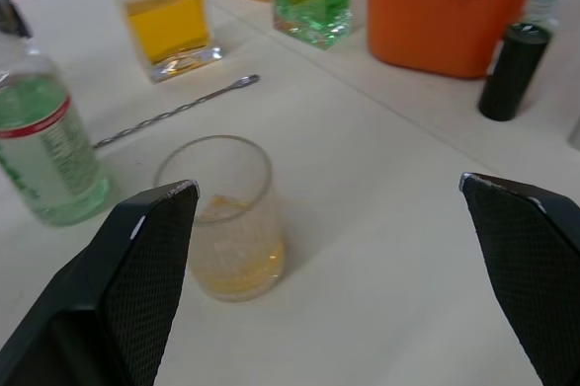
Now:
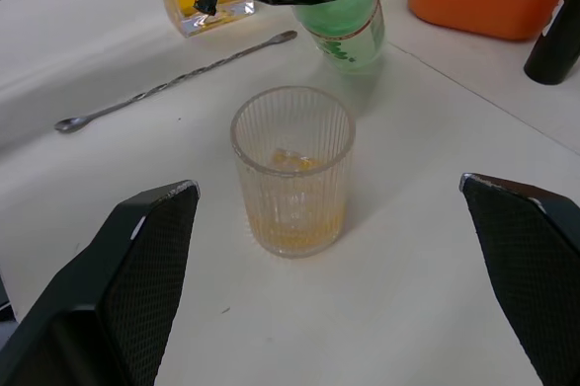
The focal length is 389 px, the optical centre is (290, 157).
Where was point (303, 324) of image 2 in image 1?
[241, 367]
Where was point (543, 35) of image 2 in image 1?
[490, 73]
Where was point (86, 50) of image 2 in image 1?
hidden
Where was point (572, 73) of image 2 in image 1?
[523, 110]
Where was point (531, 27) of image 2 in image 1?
[479, 65]
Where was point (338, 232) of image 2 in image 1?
[282, 272]
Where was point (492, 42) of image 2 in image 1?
[448, 80]
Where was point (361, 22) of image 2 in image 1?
moved
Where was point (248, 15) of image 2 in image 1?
[215, 60]
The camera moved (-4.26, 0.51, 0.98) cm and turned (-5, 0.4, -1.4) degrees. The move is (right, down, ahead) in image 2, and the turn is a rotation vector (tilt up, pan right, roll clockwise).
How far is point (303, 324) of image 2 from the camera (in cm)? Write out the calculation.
Same point in image 1: (241, 367)
Lens distortion: small
Corrected for the turn = (241, 367) rotated by (5, -0.4, 1.4) degrees = (236, 324)
Shift in x = 236 - 303 = -67 px
Pixels from centre = 236 - 290 = -54 px
Depth = (focal length × move right - pixels from centre × move ahead) / shift = (389 × (-4.26) - (-54) × 0.98) / (-67) = (-1657.14 - (-52.92)) / (-67) = -1604.22 / (-67) = 23.9 cm
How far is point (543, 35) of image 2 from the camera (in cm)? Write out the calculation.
Same point in image 1: (490, 73)
Lens distortion: too large to triangulate
Estimated depth ≈ 35.2 cm
